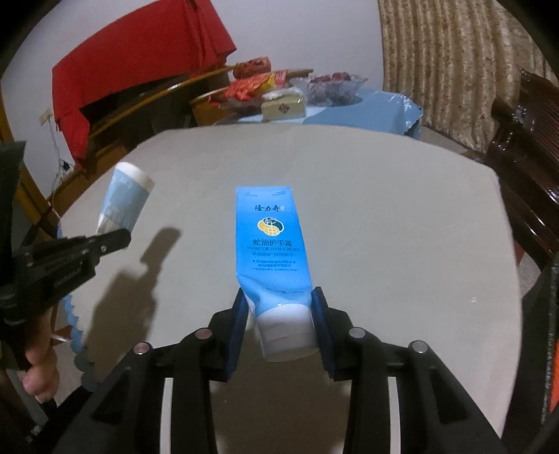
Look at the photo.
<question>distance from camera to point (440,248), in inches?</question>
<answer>Roughly 7.4 inches.</answer>
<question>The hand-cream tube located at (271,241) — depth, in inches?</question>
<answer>Roughly 5.5 inches.</answer>
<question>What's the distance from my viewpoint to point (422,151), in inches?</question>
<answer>Roughly 12.5 inches.</answer>
